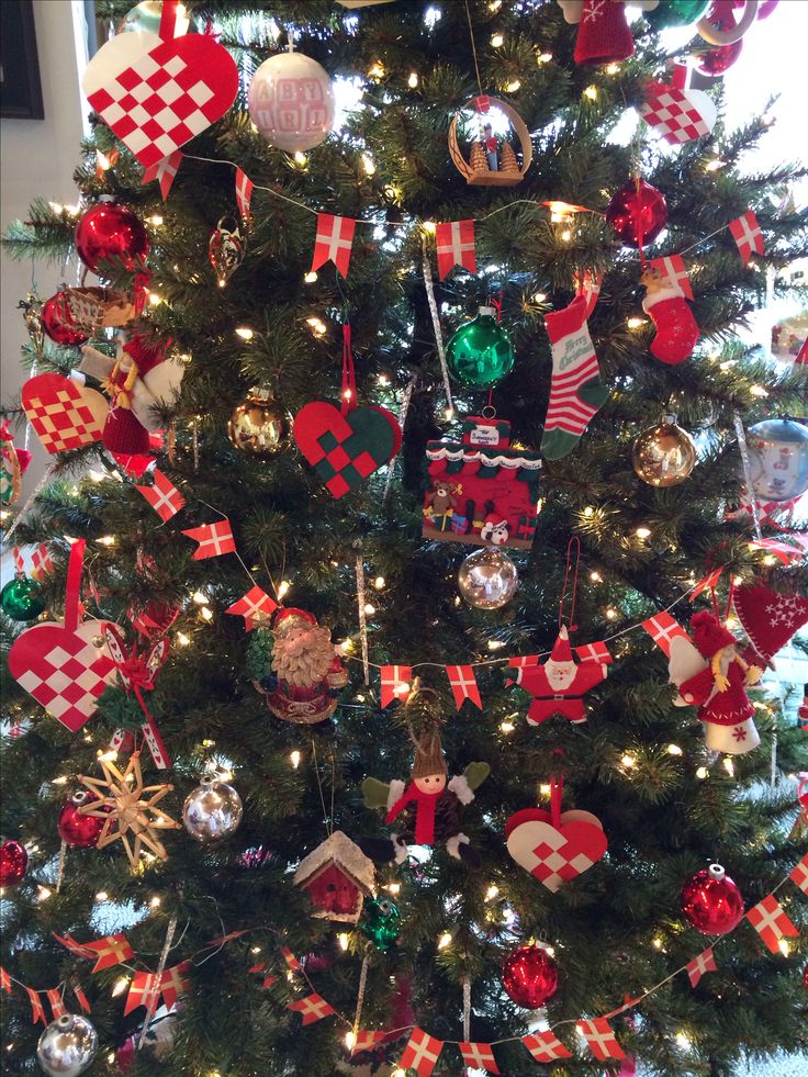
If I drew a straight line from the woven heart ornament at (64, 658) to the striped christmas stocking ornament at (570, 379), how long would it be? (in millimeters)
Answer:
around 518 mm
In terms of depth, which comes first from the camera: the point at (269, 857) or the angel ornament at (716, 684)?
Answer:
the angel ornament at (716, 684)
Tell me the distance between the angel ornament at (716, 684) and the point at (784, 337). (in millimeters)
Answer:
around 355 mm
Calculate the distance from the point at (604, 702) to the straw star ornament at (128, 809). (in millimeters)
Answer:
around 472 mm
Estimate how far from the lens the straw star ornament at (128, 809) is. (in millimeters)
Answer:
around 1059 mm
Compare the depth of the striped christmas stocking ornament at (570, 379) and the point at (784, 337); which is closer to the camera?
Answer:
the striped christmas stocking ornament at (570, 379)
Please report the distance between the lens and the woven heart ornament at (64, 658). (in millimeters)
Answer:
around 1040 mm
